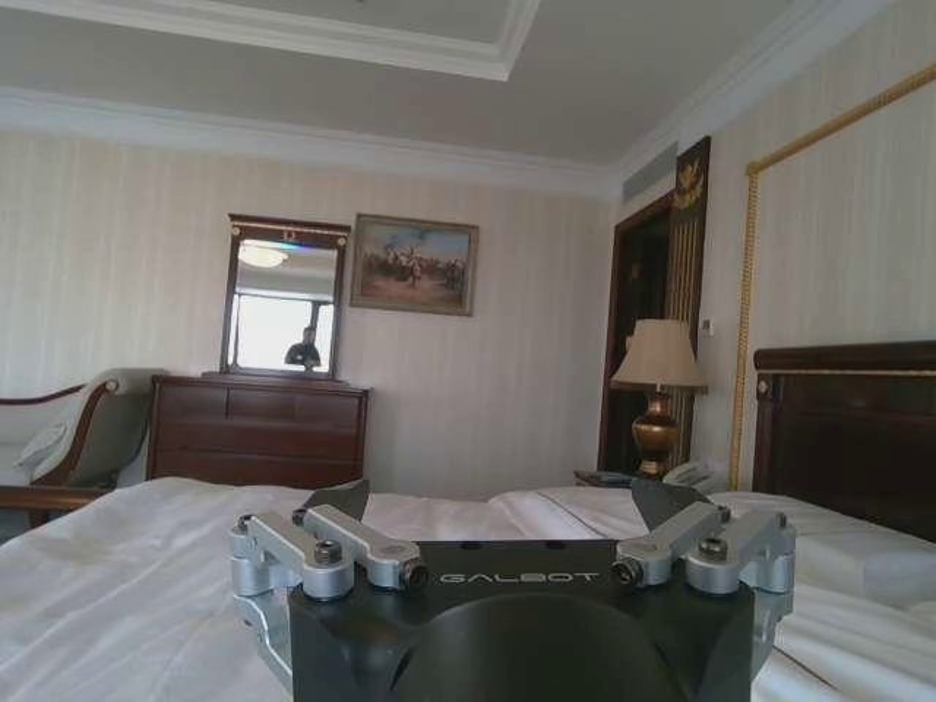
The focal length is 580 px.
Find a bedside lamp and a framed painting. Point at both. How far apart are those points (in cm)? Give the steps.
Bedside lamp: at (657, 386), depth ≈ 257.3 cm
Framed painting: at (413, 266), depth ≈ 374.4 cm
Difference in the image plane ≈ 140.6 cm
Depth difference = 374.4 − 257.3 = 117.1 cm
Total distance = √(difference in the image plane² + depth difference²) = √(140.6² + 117.1²) = 183.0 cm
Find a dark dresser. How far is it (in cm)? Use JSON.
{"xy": [256, 433], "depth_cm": 314.3}
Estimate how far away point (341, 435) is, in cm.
320.9
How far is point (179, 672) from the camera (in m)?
0.704
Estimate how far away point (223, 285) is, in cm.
357.4
